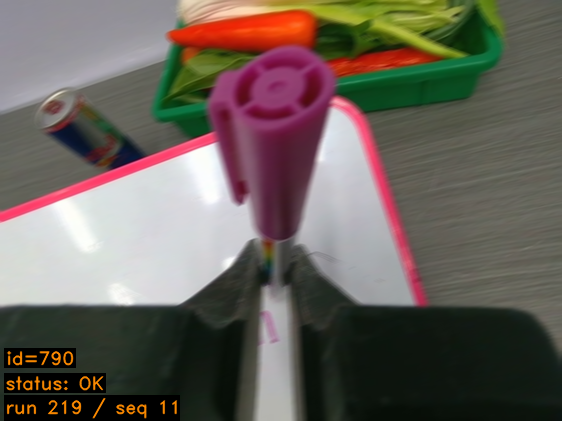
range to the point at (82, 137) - 34.8 cm
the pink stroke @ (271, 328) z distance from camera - 19.3 cm
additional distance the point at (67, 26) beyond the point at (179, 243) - 33.3 cm
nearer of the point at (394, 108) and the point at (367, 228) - the point at (367, 228)
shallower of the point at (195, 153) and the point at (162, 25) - the point at (195, 153)
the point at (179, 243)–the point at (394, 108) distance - 29.1 cm
